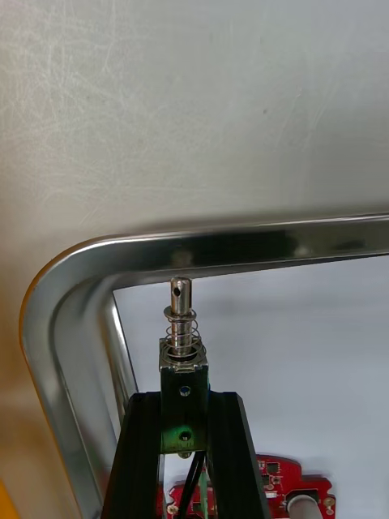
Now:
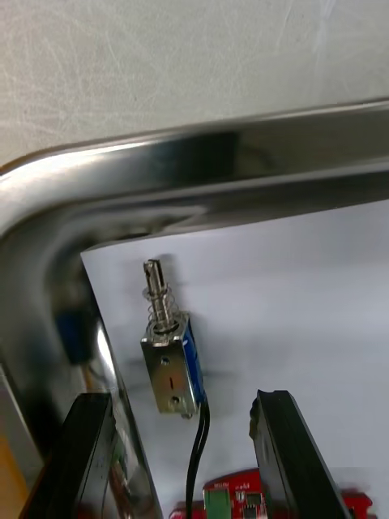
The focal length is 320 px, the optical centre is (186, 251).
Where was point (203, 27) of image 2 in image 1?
[219, 130]
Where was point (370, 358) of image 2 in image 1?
[335, 376]
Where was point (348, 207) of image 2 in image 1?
[323, 264]
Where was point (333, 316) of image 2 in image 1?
[307, 344]
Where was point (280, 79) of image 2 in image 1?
[276, 170]
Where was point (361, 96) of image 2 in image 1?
[337, 185]
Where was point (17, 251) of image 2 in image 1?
[75, 297]
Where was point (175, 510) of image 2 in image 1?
[173, 486]
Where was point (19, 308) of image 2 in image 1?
[71, 334]
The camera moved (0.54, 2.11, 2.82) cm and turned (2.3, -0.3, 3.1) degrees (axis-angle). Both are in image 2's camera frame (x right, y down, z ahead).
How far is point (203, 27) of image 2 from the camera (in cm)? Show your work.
In image 1: (219, 130)
Lens distortion: small
Corrected for the turn = (219, 130) rotated by (-2.3, 0.3, -3.1) degrees = (214, 143)
Disparity in y = 143 - 27 = 116 px
Pixels from centre = 143 - 251 = -108 px
Depth = (focal length * move down - pixels from centre * move ahead) / disparity = (320 * 2.11 - (-108) * 2.82) / 116 = (675.2 - (-304.56)) / 116 = 979.76 / 116 = 8.4 cm
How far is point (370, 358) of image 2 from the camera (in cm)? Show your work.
In image 1: (335, 376)
Lens distortion: small
Corrected for the turn = (335, 376) rotated by (-2.3, 0.3, -3.1) degrees = (347, 383)
Disparity in y = 383 - 358 = 25 px
Pixels from centre = 383 - 251 = 132 px
Depth = (focal length * move down - pixels from centre * move ahead) / disparity = (320 * 2.11 - 132 * 2.82) / 25 = (675.2 - 372.24) / 25 = 302.96 / 25 = 12.1 cm
